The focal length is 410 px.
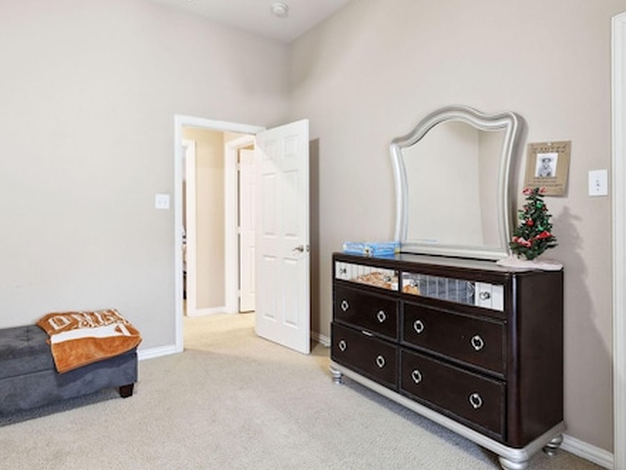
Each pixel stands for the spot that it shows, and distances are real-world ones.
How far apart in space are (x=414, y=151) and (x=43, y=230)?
2.78 m

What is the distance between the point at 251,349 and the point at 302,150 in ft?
5.97

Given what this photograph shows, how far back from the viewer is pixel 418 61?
2784 mm

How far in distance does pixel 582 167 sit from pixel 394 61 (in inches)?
62.4

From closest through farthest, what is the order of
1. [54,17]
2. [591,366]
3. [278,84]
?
[591,366]
[54,17]
[278,84]

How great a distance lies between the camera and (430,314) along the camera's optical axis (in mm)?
2171

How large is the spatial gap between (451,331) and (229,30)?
337 centimetres

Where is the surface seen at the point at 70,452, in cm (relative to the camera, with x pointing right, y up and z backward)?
(-122, -109, -215)

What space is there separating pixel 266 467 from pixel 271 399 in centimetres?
73

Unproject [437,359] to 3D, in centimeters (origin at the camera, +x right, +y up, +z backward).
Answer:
(66, -65, -214)

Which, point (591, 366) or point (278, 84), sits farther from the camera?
point (278, 84)

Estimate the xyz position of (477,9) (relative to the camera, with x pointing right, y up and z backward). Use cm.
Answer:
(100, 137, -240)

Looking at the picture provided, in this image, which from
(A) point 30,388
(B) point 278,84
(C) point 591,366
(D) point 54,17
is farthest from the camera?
(B) point 278,84

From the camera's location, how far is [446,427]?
7.27 feet

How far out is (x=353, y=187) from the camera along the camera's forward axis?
3.44 meters

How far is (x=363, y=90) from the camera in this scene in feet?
10.8

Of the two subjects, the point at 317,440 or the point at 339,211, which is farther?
the point at 339,211

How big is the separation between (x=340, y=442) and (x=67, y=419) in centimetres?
163

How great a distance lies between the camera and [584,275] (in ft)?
6.43

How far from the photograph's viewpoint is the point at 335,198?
12.0ft

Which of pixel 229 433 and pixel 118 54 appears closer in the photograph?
pixel 229 433

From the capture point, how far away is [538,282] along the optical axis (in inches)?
74.6

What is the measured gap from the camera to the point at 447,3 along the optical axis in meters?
2.58
